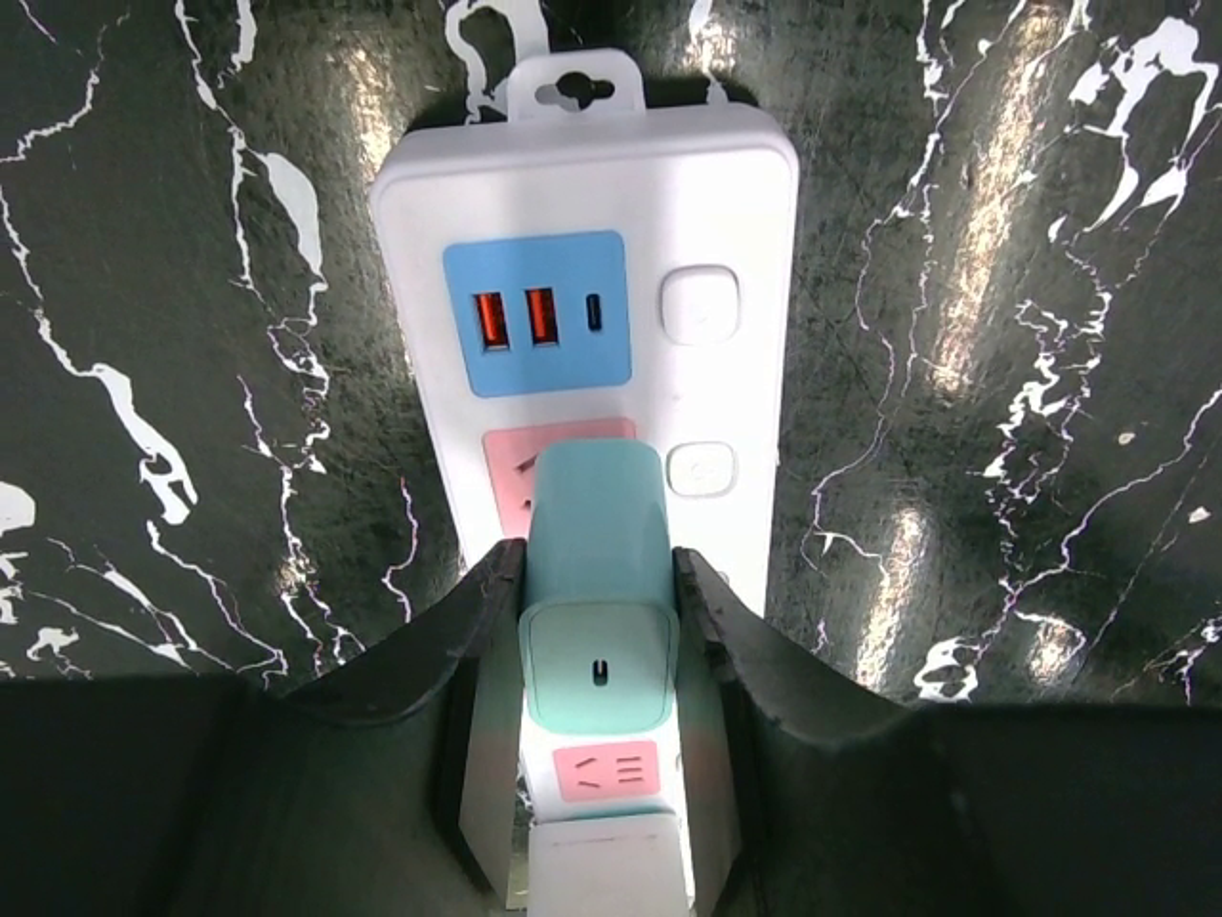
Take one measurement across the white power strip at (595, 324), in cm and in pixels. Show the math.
Real span ≈ 7.7 cm
Edges: (398, 310), (783, 339)
Apparent span = √((783 - 398)² + (339 - 310)²) = 386 px
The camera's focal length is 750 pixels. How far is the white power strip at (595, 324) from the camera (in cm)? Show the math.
Distance from the camera = focal length · real span / apparent span = 750 · 7.7 / 386 = 15.0 cm
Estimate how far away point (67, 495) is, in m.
0.205
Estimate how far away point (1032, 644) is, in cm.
26.9
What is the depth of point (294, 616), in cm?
23.9
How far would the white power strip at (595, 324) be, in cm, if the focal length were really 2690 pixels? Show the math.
Distance from the camera = focal length · real span / apparent span = 2690 · 7.7 / 386 = 53.7 cm
